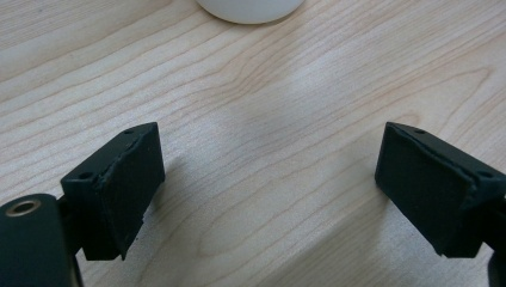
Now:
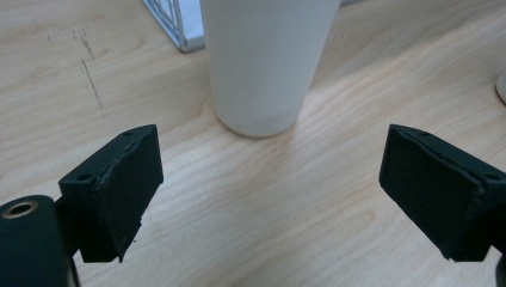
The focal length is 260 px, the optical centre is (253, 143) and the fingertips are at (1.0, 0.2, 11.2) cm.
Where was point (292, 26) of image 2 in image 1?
out of view
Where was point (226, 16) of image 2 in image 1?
out of view
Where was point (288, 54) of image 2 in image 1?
out of view
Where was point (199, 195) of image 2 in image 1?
[173, 101]
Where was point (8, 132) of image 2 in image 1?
out of view
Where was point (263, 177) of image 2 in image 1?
[260, 75]
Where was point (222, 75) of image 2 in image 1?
out of view
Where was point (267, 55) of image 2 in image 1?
out of view
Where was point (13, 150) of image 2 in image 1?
out of view
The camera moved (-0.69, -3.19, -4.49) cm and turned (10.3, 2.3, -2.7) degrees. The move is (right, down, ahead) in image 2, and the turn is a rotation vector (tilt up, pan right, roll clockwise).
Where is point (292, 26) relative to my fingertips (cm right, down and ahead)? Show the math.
Same point in image 1: out of view, so can't triangulate
Depth: about 12.1 cm
Right of the camera = (x - centre x) * depth / focal length = (292 - 253) * 12.1 / 260 = 1.8 cm
Down from the camera = (y - centre y) * depth / focal length = (26 - 143) * 12.1 / 260 = -5.4 cm
From the fingertips = (right, down, depth) - fingertips = (1.8, -5.4, 12.1) - (1.0, 0.2, 11.2) = (0.8, -5.6, 0.9) cm
Is that point where the fingertips would close? no
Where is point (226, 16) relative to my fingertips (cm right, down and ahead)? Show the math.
Same point in image 1: out of view, so can't triangulate
Depth: about 12.2 cm
Right of the camera = (x - centre x) * depth / focal length = (226 - 253) * 12.2 / 260 = -1.3 cm
Down from the camera = (y - centre y) * depth / focal length = (16 - 143) * 12.2 / 260 = -6.0 cm
From the fingertips = (right, down, depth) - fingertips = (-1.3, -6.0, 12.2) - (1.0, 0.2, 11.2) = (-2.3, -6.2, 1.0) cm
Is that point where the fingertips would close? no
